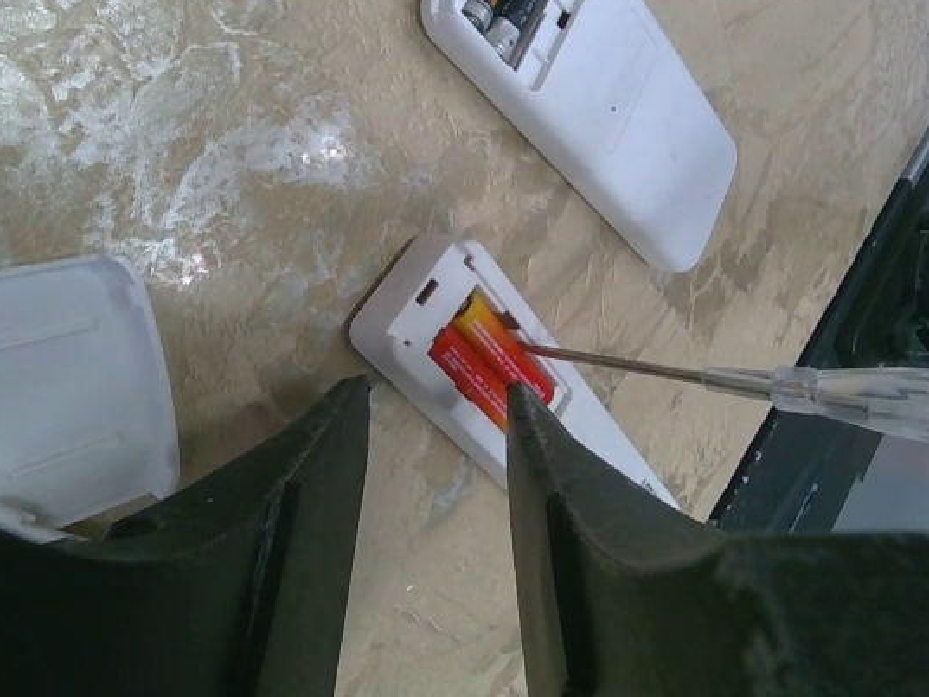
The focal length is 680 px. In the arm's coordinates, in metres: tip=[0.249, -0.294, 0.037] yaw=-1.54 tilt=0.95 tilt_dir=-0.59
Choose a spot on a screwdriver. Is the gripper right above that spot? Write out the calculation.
Screwdriver: at (921, 403)
Spot straight below the gripper: (413, 390)
Gap right in the picture ~ 0.034 m
Gap up in the picture ~ 0.011 m
Picture right, in the arm's axes = (cos(yaw), sin(yaw)) = (cos(-1.54), sin(-1.54)) = (0.031, -1.000)
Picture up, in the arm's axes = (-sin(yaw), cos(yaw)) = (1.000, 0.031)
Move = gap right * picture right + gap up * picture up = 0.034 * (0.031, -1.000) + 0.011 * (1.000, 0.031) = (0.012, -0.034) m
Target = tip + move = (0.249, -0.294) + (0.012, -0.034) = (0.261, -0.328) m
Length of the move = sqrt(0.012**2 + (-0.034)**2) = 0.036 m
Lined up (within 0.02 m)? 0.036 >= 0.02, so no
